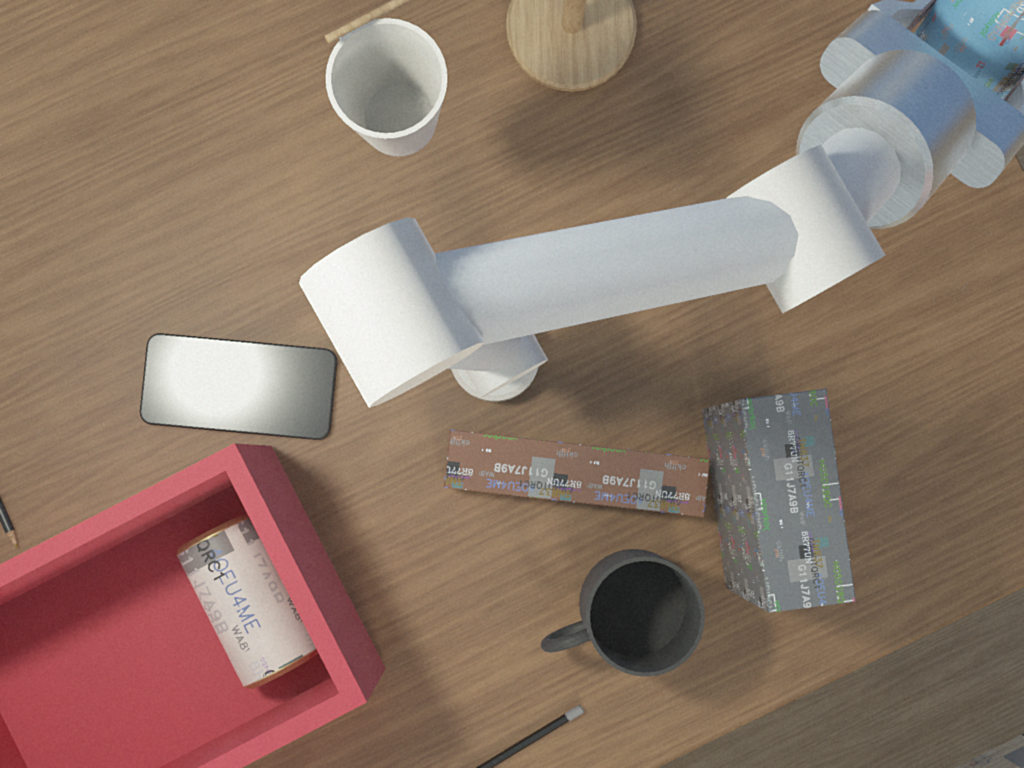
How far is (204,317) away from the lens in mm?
1237

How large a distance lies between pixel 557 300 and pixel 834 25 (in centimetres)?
70.7

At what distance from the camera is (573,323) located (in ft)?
2.158

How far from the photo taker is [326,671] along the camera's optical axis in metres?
1.220

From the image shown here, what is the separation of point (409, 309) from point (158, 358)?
668 mm

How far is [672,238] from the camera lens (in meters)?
0.662

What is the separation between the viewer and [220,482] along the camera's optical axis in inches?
44.92

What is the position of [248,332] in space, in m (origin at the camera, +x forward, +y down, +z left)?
(1.236, -0.041, 0.212)

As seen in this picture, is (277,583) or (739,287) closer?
(739,287)

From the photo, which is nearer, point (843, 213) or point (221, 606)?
point (843, 213)

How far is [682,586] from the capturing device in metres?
1.222

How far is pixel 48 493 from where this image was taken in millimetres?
1229

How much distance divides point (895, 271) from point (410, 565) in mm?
457

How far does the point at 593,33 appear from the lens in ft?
4.054

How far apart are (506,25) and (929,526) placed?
0.527 metres

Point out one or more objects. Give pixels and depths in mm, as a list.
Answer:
- cup [388, 84]: 1036 mm
- box [577, 473]: 1191 mm

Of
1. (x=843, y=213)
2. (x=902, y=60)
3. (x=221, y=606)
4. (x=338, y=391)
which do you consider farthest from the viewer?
(x=338, y=391)

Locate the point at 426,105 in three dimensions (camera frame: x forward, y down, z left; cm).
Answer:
(103.8, -18.8, 5.8)
